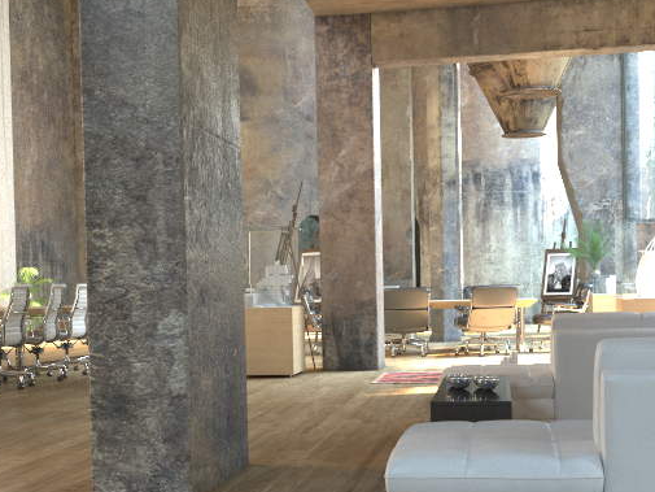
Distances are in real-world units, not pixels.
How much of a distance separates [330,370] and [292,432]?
5.32 meters

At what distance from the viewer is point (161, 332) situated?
4797 mm

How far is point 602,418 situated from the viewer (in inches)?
143

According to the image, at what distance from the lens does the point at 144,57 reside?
4848 millimetres

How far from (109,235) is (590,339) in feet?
10.6

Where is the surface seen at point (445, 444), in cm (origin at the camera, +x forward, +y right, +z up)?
(386, 40, -68)

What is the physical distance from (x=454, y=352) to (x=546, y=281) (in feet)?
21.6

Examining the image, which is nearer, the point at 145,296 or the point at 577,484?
the point at 577,484

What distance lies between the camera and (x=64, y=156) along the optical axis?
26.5 meters

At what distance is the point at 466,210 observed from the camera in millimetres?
25649

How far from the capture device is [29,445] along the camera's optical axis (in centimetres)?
673

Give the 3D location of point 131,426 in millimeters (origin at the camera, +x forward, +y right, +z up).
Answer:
(4805, -838, -772)

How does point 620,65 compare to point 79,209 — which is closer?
point 620,65

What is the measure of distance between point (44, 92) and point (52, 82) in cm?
57

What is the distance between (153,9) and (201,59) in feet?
1.31

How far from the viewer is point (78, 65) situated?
27387 mm

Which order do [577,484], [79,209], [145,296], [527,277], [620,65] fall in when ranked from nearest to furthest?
[577,484] → [145,296] → [620,65] → [527,277] → [79,209]

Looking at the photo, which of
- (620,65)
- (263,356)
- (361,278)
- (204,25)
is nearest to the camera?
(204,25)

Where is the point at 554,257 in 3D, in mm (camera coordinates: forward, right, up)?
(21527, 4221, -236)

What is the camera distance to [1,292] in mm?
21836

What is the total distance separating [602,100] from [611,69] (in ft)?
1.65

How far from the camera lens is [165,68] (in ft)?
15.9

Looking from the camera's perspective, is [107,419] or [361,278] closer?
[107,419]
